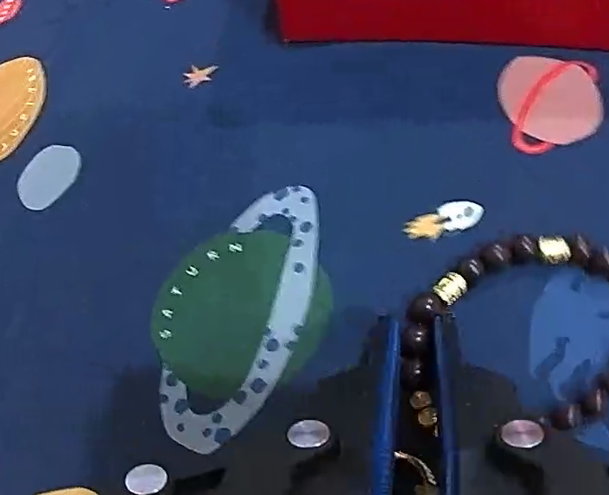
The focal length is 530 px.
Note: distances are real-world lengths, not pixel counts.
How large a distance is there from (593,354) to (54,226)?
0.158 meters

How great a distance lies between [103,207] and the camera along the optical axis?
15.3 cm

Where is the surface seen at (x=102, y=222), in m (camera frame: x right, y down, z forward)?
(-0.061, -0.006, 0.151)

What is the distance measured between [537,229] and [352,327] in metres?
0.058

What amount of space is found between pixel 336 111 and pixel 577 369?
10.2 centimetres

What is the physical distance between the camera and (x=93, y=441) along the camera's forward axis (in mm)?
125

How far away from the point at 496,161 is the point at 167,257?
98 millimetres

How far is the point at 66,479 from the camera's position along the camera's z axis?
0.399 ft

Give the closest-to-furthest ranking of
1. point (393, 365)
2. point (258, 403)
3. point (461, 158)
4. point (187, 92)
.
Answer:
point (393, 365), point (258, 403), point (461, 158), point (187, 92)

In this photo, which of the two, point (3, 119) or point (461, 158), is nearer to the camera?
point (461, 158)

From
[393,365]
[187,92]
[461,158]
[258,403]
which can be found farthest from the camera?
[187,92]

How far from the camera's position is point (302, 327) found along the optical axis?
13.3cm

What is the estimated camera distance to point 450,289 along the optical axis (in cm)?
12.9

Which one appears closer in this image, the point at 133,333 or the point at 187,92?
the point at 133,333

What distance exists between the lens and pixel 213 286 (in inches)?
5.50

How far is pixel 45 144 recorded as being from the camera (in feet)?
0.546

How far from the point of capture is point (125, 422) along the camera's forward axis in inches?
5.01

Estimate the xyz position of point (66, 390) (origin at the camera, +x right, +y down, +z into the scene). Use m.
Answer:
(-0.066, 0.039, 0.132)

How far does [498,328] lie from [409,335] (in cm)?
2.3

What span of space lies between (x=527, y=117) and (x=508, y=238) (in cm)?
4.4

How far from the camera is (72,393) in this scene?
0.430ft

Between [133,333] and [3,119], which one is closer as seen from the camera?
[133,333]

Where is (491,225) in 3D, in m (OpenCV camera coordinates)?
(0.050, -0.006, 0.138)
